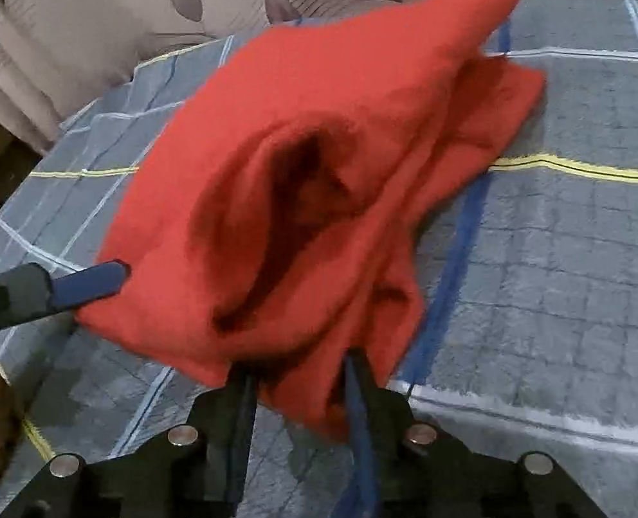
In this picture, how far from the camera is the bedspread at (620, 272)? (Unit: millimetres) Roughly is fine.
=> It's roughly 109 mm from the lens.
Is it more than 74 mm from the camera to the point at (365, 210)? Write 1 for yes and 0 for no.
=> 1
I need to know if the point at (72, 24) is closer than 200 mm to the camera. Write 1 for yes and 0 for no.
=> 0
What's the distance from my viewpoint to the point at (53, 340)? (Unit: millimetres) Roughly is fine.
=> Close to 220 mm.
